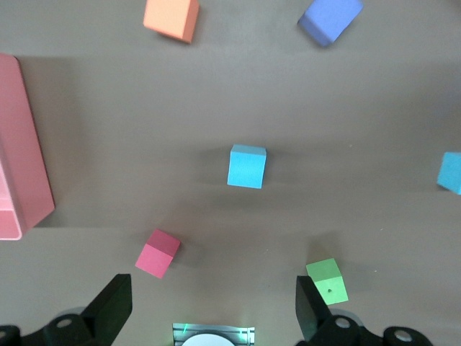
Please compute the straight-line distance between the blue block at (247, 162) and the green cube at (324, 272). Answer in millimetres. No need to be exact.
279 mm.

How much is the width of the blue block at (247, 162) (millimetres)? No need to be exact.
57 mm.

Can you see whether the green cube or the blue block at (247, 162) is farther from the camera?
The green cube.

